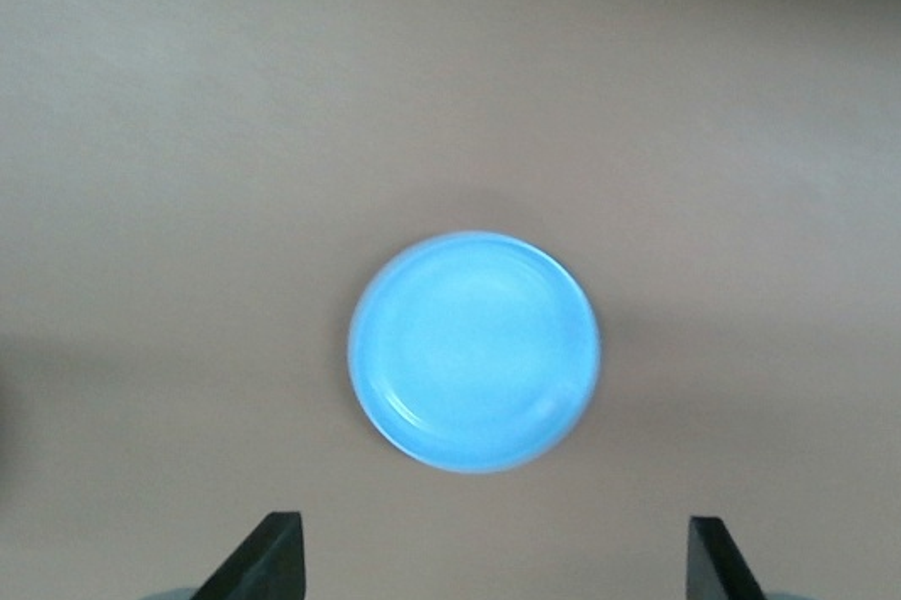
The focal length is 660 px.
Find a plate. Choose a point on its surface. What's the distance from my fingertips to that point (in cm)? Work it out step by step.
Where the fingertips would meet: at (502, 531), depth ≈ 16.4 cm
Plate: at (475, 342), depth ≈ 54.2 cm
Ahead = object depth - fingertip depth = 54.2 - 16.4 = 37.8 cm
Right of the fingertips ≈ -4.6 cm
Down from the fingertips ≈ -1.9 cm
Total distance = √(ahead² + right² + down²) = √(37.8² + (-4.6)² + (-1.9)²) = 38.1 cm
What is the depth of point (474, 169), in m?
0.526
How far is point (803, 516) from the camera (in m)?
0.627
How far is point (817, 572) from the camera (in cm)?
63.9
